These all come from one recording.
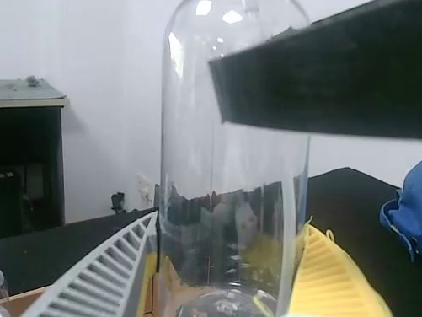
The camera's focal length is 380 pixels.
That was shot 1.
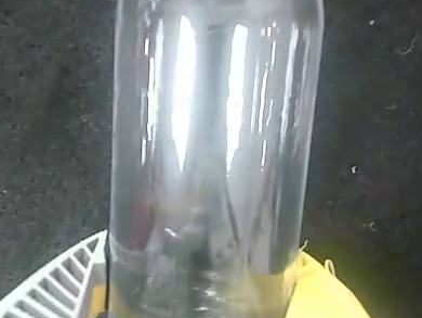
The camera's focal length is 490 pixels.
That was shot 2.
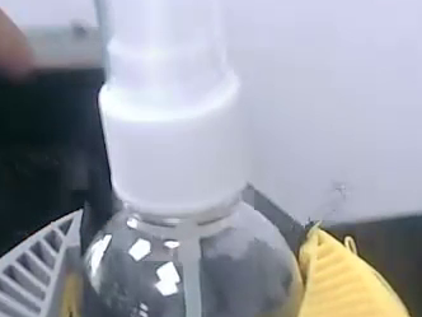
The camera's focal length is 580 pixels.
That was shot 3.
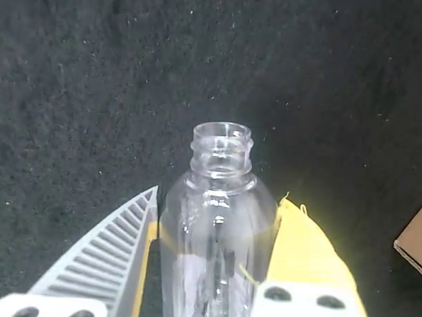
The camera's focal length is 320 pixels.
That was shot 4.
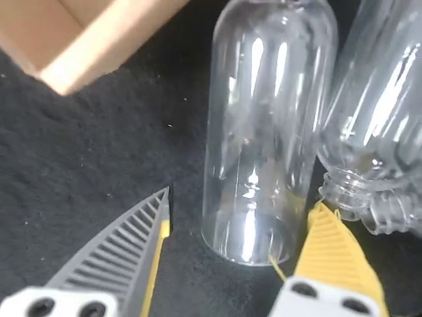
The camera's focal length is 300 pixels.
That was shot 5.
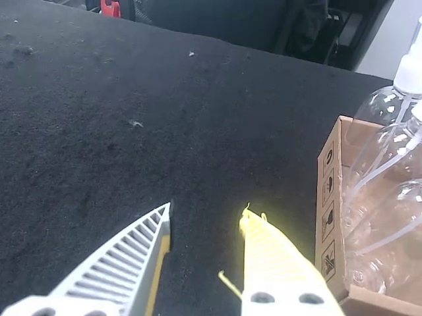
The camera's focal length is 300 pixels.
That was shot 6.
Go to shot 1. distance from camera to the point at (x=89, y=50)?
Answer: 186 cm or so.
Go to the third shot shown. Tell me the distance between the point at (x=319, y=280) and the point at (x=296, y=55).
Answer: Somewhere around 113 cm.
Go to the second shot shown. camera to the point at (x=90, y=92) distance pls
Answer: 14 cm from the camera.
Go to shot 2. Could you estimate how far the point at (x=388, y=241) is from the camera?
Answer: 14 cm from the camera.
